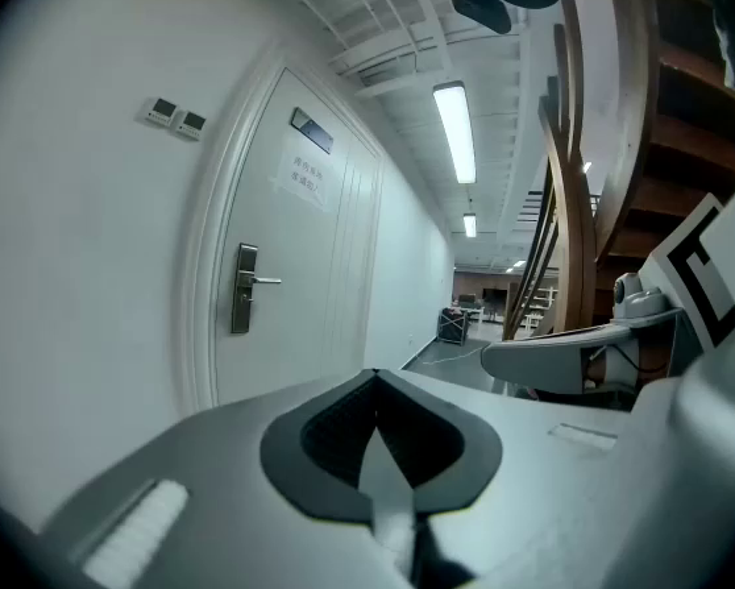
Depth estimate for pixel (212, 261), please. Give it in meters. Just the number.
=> 0.55
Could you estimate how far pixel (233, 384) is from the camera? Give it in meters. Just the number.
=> 0.67
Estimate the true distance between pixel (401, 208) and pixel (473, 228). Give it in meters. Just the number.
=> 1.92
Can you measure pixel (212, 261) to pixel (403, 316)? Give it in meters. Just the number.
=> 1.77
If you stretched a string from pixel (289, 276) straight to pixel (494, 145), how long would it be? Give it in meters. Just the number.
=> 2.19
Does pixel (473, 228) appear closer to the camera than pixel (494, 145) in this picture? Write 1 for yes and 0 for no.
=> 0
